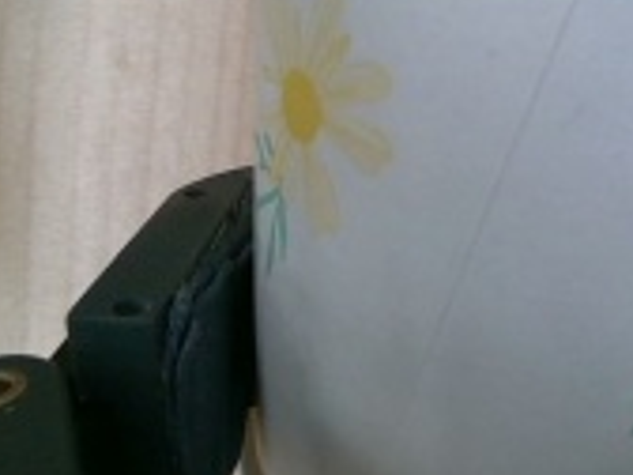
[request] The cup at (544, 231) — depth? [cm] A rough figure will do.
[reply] Depth: 6 cm.
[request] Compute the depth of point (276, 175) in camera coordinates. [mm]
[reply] It's roughly 75 mm from the lens.
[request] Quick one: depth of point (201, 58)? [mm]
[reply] Point (201, 58) sits about 159 mm away.
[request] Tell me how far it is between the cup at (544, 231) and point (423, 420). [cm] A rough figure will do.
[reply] That's roughly 2 cm.
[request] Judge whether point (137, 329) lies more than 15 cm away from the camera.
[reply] No
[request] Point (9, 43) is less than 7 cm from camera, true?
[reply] No
